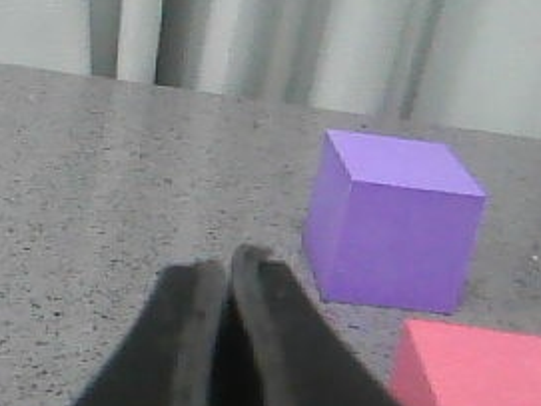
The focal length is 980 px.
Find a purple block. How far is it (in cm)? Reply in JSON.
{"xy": [396, 205], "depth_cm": 42.3}
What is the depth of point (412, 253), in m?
0.431
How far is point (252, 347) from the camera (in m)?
0.096
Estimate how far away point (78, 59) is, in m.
0.678
